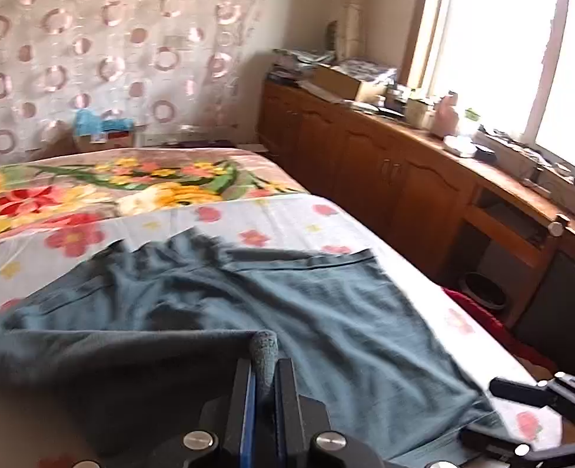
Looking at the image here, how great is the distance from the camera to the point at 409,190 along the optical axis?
4.908 feet

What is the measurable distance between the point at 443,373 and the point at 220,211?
320 millimetres

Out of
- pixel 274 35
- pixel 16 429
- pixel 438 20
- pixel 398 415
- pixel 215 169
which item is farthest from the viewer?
pixel 274 35

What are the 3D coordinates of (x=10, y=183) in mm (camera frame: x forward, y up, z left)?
(951, 203, 903)

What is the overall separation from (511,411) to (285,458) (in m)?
0.319

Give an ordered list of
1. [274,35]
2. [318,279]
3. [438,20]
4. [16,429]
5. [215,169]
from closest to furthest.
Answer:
1. [16,429]
2. [318,279]
3. [215,169]
4. [438,20]
5. [274,35]

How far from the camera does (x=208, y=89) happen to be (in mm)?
2044

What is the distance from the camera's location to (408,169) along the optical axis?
148.1 centimetres

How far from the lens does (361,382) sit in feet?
0.881

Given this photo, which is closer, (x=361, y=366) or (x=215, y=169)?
(x=361, y=366)

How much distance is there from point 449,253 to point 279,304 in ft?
4.125

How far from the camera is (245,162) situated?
57.53 inches

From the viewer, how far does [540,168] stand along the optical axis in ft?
4.195

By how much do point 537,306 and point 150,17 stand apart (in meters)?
2.100

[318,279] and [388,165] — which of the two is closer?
[318,279]

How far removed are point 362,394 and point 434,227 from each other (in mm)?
1294

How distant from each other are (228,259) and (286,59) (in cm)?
201.6

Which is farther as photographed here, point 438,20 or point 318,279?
point 438,20

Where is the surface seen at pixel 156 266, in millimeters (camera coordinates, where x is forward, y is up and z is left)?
(330, -29, 124)

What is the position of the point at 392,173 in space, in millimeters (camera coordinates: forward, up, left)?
(1554, 273, -462)

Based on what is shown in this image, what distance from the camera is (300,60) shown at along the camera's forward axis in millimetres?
1949

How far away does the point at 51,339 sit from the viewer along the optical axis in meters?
0.194

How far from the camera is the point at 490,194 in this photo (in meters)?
1.215
